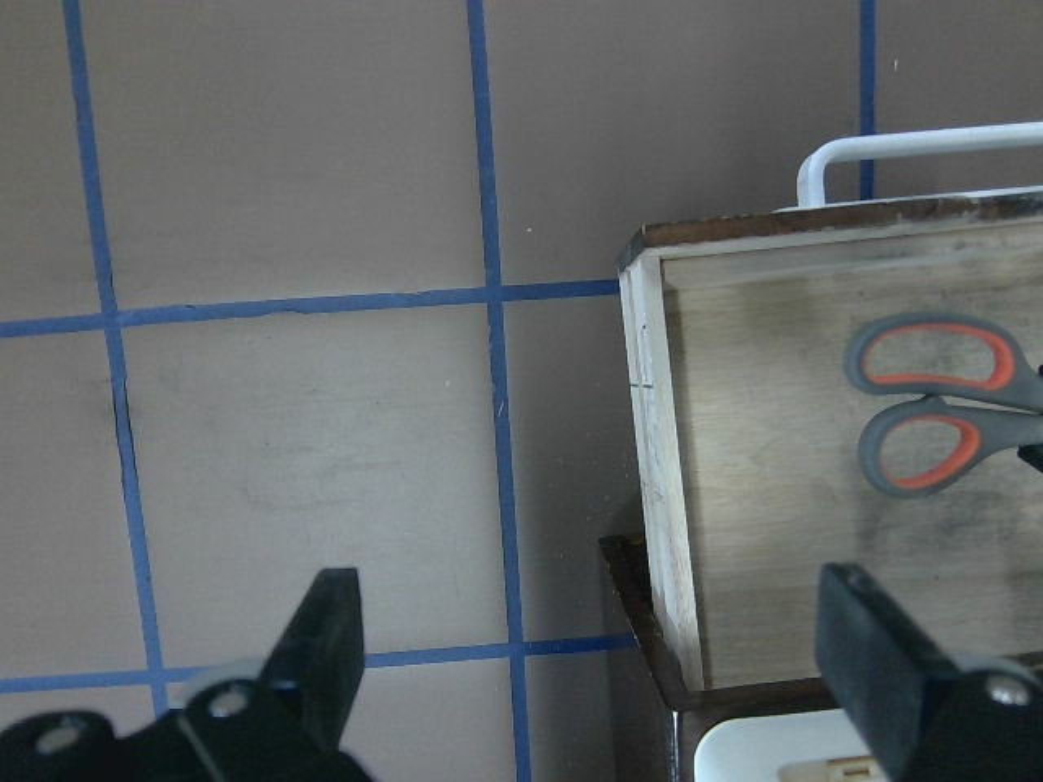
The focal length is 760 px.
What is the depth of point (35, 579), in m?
0.49
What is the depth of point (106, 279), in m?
0.47
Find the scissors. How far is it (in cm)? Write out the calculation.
Position in the image: (986, 430)
Opposite edges: (933, 314), (960, 478)
Size in pixels = √((960 - 933)² + (478 - 314)²) = 166 px
Actual size ≈ 8.2 cm
Distance from the camera = focal length × actual size / size in pixels = 760 × 8.2 / 166 = 37.5 cm
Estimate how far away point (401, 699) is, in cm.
50.8
